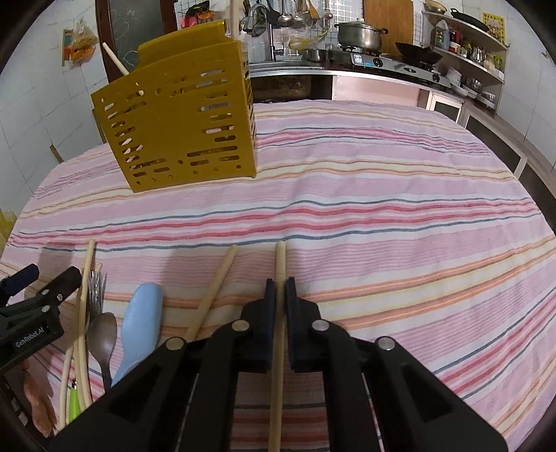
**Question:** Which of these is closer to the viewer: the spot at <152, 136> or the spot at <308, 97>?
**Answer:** spot at <152, 136>

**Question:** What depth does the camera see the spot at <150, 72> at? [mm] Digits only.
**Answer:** 116

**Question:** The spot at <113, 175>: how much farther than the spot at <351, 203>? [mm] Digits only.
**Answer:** 69

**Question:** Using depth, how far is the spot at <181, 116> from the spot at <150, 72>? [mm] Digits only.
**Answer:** 52

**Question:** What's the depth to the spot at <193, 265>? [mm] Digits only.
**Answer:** 138

